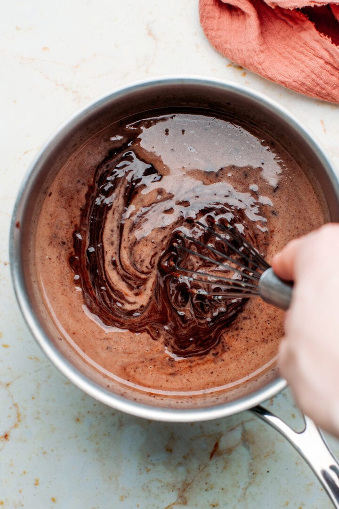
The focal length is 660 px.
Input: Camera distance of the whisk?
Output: 15.6 in
